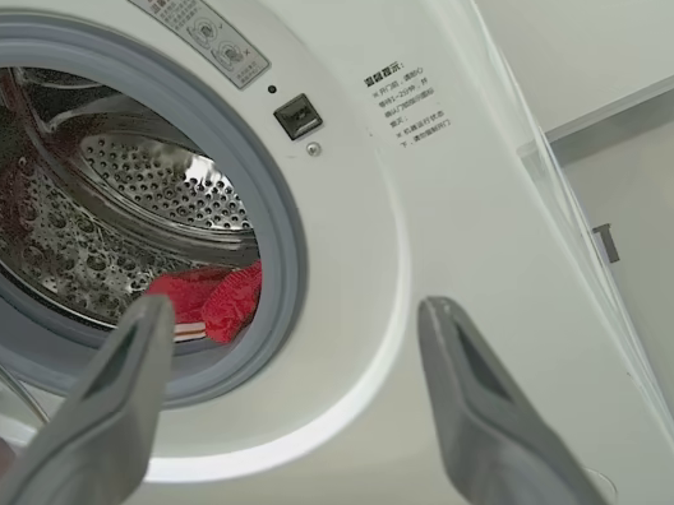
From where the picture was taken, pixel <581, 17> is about 838 mm away.
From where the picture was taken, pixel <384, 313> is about 418 mm away.
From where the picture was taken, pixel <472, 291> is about 387 mm away.
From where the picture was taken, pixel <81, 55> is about 349 mm away.
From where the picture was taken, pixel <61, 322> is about 555 mm away.
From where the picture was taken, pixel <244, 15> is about 326 mm away.
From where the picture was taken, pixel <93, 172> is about 819 mm away.
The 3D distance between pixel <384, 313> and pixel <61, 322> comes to 319 mm.
